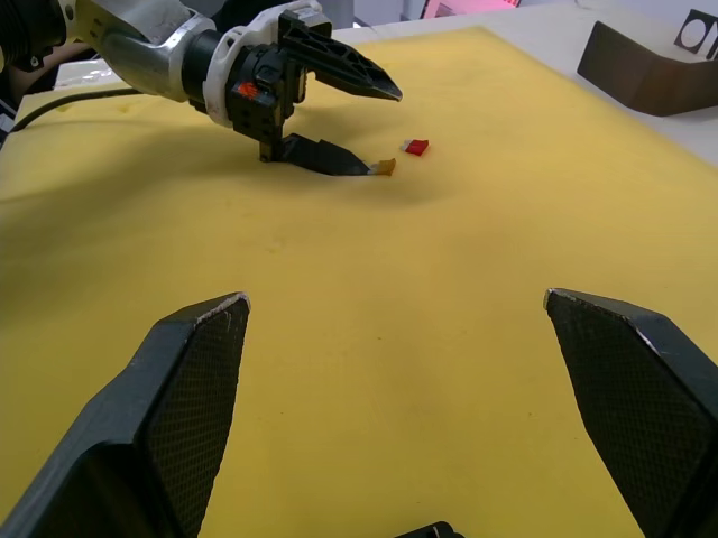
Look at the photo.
[request] Could you figure out which of pixel (273, 28) and pixel (666, 98) is farther away?
[reply] Pixel (666, 98)
[request] i need the depth for pixel (601, 103)
In cm, please.
[reply] 42.4cm
[request] I want to know how far pixel (324, 133) is from the camera. In cm, please.
[reply] 36.7cm
